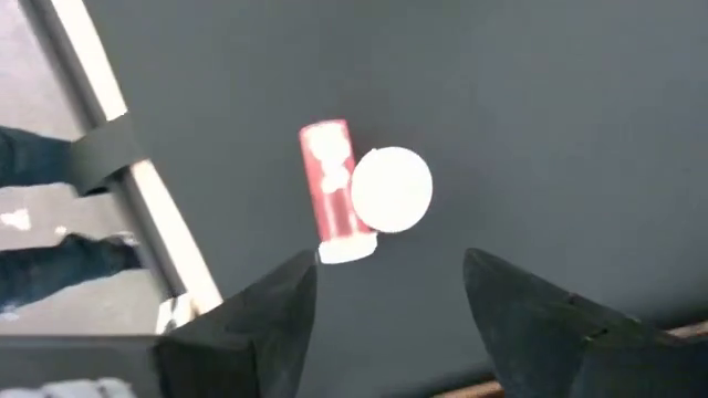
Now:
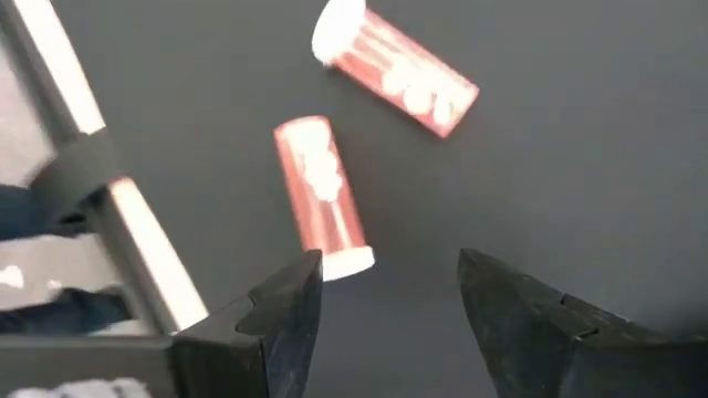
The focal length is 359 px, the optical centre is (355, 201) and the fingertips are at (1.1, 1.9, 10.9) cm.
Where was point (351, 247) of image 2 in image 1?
[358, 233]
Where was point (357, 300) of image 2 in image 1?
[360, 280]
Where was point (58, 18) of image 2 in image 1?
[88, 15]
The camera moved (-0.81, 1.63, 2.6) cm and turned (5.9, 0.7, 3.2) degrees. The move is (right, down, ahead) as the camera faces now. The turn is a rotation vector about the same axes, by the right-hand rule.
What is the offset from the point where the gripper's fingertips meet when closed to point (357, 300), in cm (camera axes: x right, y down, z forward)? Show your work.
Match in image 1: (360, 280)
Lens distortion: too large to triangulate
Depth ~ 16.4 cm
Right of the camera = (x - centre x) * depth / focal length = (357 - 355) * 16.4 / 359 = 0.1 cm
Down from the camera = (y - centre y) * depth / focal length = (300 - 201) * 16.4 / 359 = 4.5 cm
Offset = (right, down, depth) - fingertips = (0.1, 4.5, 16.4) - (1.1, 1.9, 10.9) = (-1.0, 2.6, 5.5) cm
Between the fingers? no
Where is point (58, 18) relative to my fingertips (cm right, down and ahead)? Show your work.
Match in image 1: (88, 15)
Lens distortion: small
Without the rotation = (88, 15) rotated by (-5.9, -0.7, -3.2) degrees = (84, 73)
Shift in y = 73 - 18 = 55 px
Pixels from centre = 73 - 201 = -128 px
Depth = (focal length * move down - pixels from centre * move ahead) / shift = (359 * 1.63 - (-128) * 2.6) / 55 = (585.17 - (-332.8)) / 55 = 917.97 / 55 = 16.7 cm
Right of the camera ~ -14.0 cm
Down from the camera ~ -8.6 cm
Offset = (right, down, depth) - fingertips = (-14.0, -8.6, 16.7) - (1.1, 1.9, 10.9) = (-15.1, -10.5, 5.8) cm
Between the fingers? no
